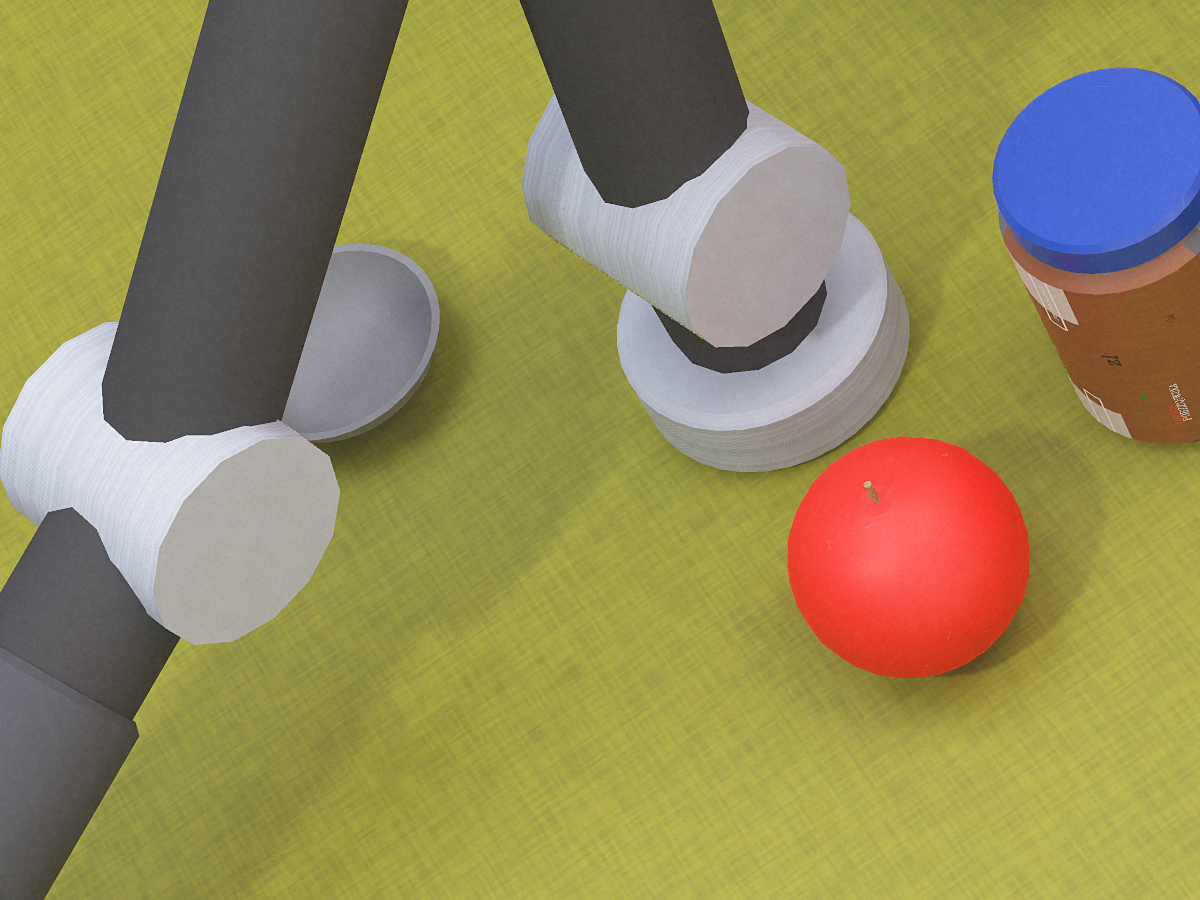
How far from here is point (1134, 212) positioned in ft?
4.814

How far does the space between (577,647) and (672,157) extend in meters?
0.189

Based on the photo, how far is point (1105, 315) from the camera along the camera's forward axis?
1.490 m

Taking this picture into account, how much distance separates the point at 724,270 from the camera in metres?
1.517

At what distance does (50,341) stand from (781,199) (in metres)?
0.347

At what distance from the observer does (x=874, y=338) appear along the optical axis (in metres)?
1.582

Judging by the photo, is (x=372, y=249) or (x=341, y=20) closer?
(x=341, y=20)

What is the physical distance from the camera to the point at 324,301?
1.698m

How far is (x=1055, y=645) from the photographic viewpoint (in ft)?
5.028

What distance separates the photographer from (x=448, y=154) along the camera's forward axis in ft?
5.670

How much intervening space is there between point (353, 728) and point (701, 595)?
5.01 inches

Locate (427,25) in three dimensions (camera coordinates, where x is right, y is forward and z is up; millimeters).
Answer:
(-64, 1765, 158)

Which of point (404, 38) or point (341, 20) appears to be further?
point (404, 38)

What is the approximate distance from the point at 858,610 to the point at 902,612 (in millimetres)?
14

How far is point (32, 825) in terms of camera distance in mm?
1448

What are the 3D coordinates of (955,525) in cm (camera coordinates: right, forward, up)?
(11.2, 149.1, -2.4)

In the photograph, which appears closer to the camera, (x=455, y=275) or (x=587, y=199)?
(x=587, y=199)
